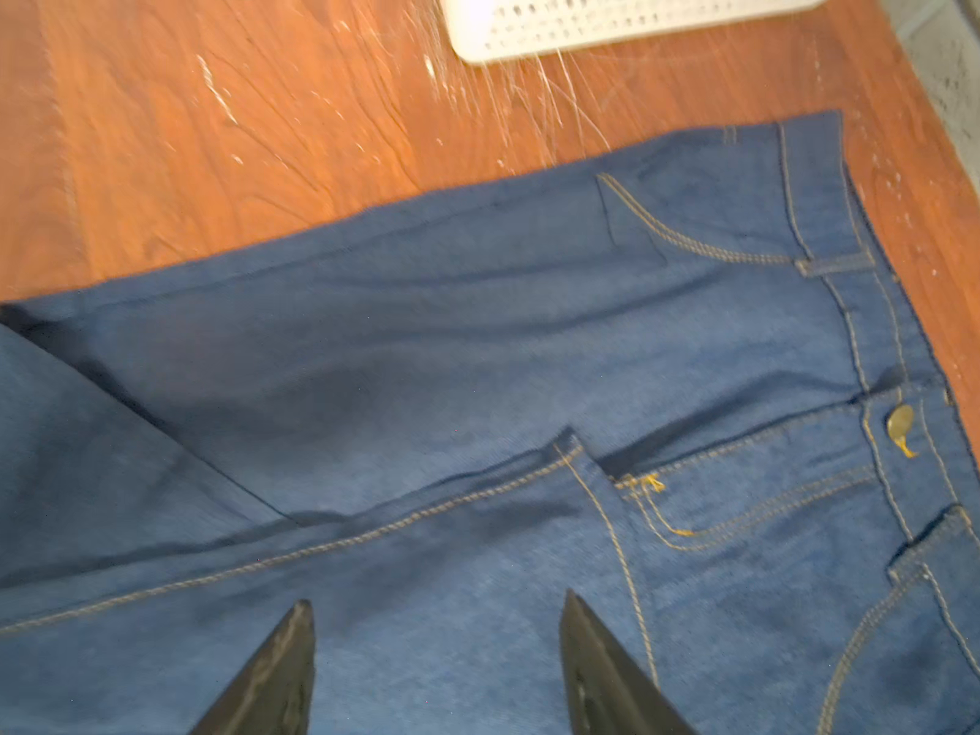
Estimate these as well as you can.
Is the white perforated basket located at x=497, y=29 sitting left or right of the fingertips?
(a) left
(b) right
b
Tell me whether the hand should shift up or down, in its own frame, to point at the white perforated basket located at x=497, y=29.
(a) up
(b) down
a
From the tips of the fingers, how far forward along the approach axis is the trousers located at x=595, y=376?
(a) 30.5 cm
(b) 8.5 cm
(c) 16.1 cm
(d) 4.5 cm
c
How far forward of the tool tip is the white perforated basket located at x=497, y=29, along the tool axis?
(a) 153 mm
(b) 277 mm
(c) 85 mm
b
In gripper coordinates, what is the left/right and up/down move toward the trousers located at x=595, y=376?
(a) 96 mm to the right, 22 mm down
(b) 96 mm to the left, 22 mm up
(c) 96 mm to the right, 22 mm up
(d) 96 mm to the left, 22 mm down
a
